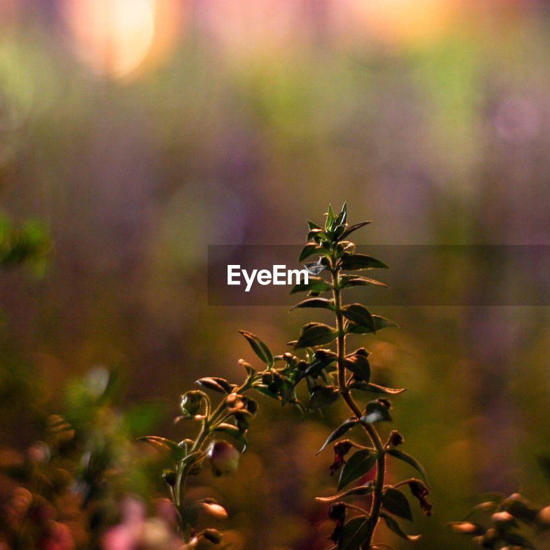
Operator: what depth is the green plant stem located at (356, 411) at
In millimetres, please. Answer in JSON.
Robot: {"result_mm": 369}
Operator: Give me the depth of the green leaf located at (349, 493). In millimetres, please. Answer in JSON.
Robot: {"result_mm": 371}
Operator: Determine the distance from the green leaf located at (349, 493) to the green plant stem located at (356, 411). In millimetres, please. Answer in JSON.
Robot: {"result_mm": 27}
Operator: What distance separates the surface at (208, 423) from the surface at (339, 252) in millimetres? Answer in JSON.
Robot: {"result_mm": 73}
